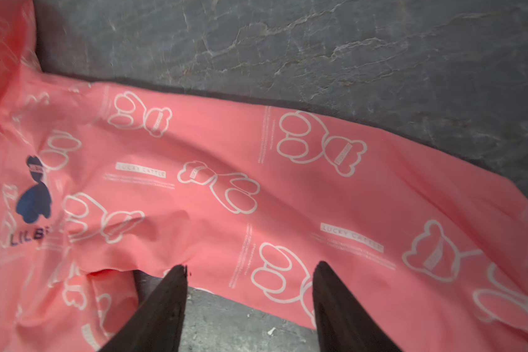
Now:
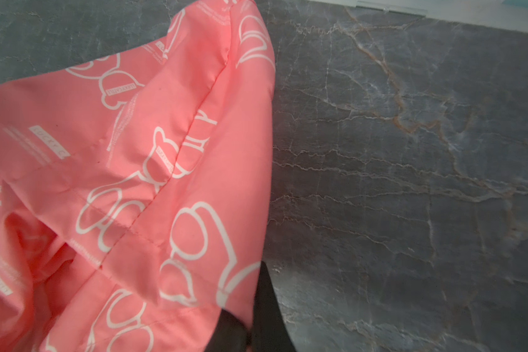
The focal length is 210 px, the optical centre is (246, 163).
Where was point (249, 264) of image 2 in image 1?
moved
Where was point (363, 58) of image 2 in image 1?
out of view
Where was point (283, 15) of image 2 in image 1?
out of view
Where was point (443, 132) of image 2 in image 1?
out of view
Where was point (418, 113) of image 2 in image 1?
out of view
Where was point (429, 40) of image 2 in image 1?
out of view
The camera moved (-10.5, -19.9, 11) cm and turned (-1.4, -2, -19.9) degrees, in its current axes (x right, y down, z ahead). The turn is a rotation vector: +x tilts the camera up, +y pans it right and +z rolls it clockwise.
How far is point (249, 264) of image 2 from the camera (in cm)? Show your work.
In image 1: it moved, so can't triangulate
Depth by eye ≈ 8.2 cm
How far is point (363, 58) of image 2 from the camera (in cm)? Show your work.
In image 1: out of view, so can't triangulate
Depth by eye ≈ 15.2 cm
